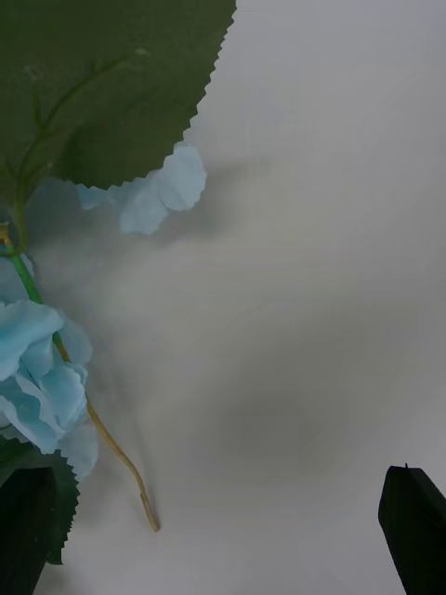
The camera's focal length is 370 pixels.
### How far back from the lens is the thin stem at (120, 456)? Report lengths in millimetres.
230mm.

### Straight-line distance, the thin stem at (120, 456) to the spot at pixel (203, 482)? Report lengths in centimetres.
5.9cm.

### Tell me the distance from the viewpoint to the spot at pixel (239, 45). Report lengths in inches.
8.2in.

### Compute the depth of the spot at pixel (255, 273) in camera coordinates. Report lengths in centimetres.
23.1cm.

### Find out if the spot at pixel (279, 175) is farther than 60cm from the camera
No.

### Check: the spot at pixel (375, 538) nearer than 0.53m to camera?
Yes.

